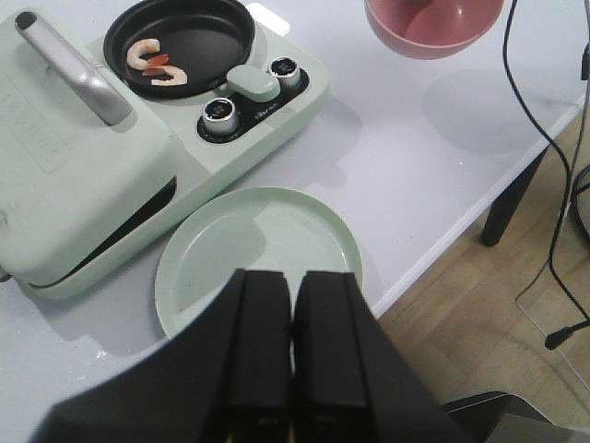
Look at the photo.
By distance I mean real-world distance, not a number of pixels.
need distance the spot at pixel [450, 321] to the spot at pixel [491, 41]
No need to be exact. Write numbers in words. Eight hundred six millimetres.
Camera distance of the spot at pixel [491, 41]? No need to be exact. Write numbers in words. Five hundred seventy-eight millimetres.
Depth of the spot at pixel [450, 321] from the viewer? No need to be exact. Write numbers in words. One thousand one hundred seventy-nine millimetres.
Let me know the depth of the spot at pixel [452, 385]. No need to be exact. Write numbers in words. One thousand ninety-four millimetres.
Which has the larger depth value, the spot at pixel [178, 310] or the spot at pixel [473, 367]? The spot at pixel [473, 367].
What is the distance between the camera and the spot at pixel [330, 148]? No need to be exact. Write numbers in words. Four hundred ninety-nine millimetres.
How far back from the lens is the spot at pixel [499, 168]? No need to be exact. Write numbers in words. Four hundred seventy-two millimetres.
